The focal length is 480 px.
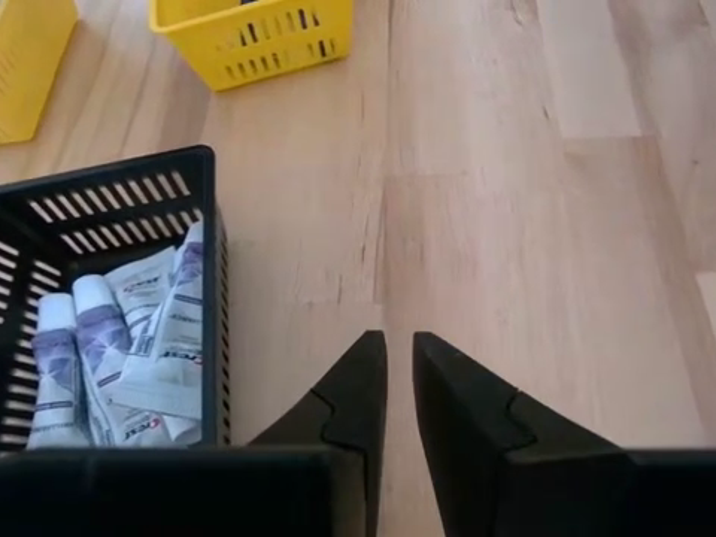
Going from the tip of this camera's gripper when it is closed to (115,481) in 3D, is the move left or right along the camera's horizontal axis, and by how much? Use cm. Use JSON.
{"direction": "left", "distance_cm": 2.7}

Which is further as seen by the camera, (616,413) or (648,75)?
(648,75)

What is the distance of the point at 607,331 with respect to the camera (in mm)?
206

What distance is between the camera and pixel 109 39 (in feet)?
1.12

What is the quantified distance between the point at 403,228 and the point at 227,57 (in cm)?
14.5

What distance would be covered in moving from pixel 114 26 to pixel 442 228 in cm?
29.0

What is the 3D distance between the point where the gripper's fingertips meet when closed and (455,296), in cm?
11.8

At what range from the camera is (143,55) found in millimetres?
329

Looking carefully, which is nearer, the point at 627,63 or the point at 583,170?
the point at 583,170

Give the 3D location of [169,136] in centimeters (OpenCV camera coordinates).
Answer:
(-11.4, -8.0, 29.1)

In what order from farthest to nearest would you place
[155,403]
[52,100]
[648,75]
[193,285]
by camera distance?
[52,100] > [648,75] > [193,285] > [155,403]

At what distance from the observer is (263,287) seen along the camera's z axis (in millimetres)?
236

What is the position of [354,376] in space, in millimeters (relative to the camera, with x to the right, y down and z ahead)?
(-1, 18, 82)

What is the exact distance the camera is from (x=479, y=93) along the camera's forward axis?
0.905ft

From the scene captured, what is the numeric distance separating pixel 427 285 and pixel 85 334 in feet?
0.50

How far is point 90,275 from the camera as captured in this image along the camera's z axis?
8.89 inches

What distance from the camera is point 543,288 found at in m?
0.22

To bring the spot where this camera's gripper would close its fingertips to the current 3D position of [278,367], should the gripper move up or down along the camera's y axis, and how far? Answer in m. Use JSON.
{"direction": "down", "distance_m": 0.024}

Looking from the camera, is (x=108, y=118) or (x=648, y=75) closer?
(x=648, y=75)

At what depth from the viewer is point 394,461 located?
193 millimetres

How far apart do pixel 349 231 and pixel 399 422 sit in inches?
3.79

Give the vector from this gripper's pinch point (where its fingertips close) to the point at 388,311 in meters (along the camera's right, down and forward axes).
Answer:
(0.004, 0.000, 0.113)

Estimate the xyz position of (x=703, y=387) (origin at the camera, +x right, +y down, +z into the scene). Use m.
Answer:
(0.138, 0.047, 0.191)

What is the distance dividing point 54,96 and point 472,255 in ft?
0.96

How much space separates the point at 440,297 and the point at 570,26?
195mm

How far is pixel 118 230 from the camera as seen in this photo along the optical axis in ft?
0.79

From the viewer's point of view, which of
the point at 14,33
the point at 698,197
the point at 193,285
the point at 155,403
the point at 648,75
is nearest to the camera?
the point at 155,403
